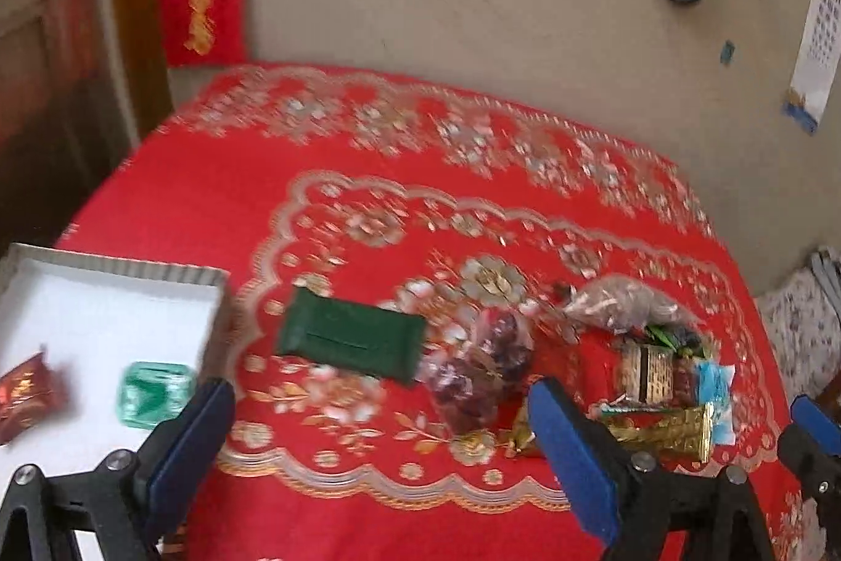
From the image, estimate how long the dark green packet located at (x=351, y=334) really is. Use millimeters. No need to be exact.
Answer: around 94 millimetres
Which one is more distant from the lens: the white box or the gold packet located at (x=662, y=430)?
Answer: the white box
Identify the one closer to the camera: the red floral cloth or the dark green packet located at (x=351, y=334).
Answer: the red floral cloth
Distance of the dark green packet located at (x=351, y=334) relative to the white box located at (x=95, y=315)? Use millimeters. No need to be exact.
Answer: around 196 millimetres
